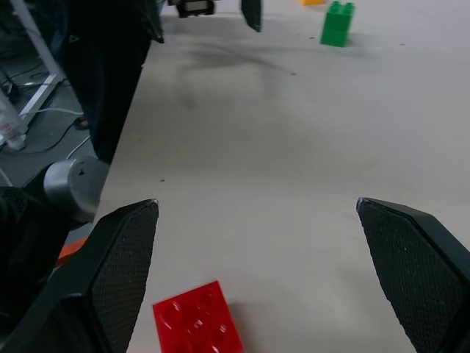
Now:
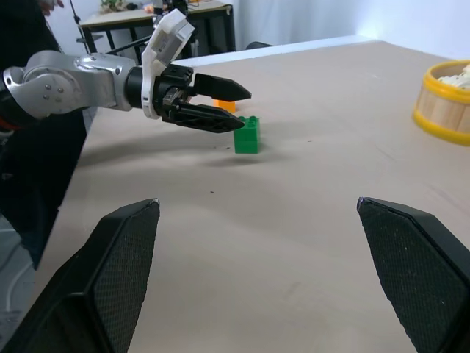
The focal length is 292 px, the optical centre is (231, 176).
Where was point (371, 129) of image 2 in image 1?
out of view
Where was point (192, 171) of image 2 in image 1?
[272, 53]
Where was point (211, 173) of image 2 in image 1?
[292, 58]
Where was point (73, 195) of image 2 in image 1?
[155, 54]
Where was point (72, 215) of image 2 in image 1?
[155, 71]
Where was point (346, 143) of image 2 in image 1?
[442, 54]
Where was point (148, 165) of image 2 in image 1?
[228, 40]
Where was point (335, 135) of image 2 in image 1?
[432, 45]
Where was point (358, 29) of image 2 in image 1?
out of view
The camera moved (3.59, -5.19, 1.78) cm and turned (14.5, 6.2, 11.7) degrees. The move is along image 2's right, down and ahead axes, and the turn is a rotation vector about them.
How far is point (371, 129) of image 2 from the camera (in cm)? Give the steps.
Same point in image 1: out of view, so can't triangulate
Depth ≈ 39.8 cm
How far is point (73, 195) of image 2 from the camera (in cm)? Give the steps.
Same point in image 1: (155, 54)
Lens distortion: small
With the camera's turn undone = (155, 54) rotated by (-14.5, -6.2, -11.7) degrees = (111, 151)
Disparity in y = 151 - 195 = -44 px
Pixels from centre = 151 - 176 = -25 px
Depth = (focal length · move down - pixels from centre · move ahead) / disparity = (292 · (-5.19) - (-25) · 1.78) / (-44) = (-1515.48 - (-44.5)) / (-44) = -1470.98 / (-44) = 33.4 cm
